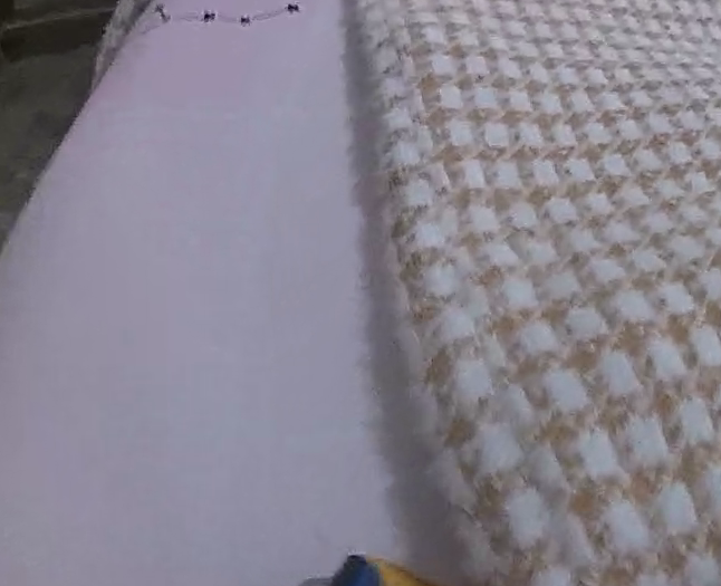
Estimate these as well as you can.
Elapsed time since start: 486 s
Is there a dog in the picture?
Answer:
No, there's no dog in view.
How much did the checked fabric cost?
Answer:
I can't tell its price from a photo.
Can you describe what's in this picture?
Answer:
A fuzzy white and tan checked fabric lies beside a smooth, pale pinkish surface with a few small dark marks at its far end, and a bit of something yellow and blue shows at the bottom edge.
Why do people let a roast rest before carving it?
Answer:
Resting helps the meat hold on to its juices when it's cut.
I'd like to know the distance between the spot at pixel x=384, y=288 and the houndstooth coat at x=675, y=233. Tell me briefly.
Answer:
Going straight from the spot at pixel x=384, y=288 to the houndstooth coat at x=675, y=233 covers 0.070m.
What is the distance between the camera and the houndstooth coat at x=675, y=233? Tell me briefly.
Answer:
The houndstooth coat at x=675, y=233 sits 0.151m from the camera.
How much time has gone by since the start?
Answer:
486 seconds.
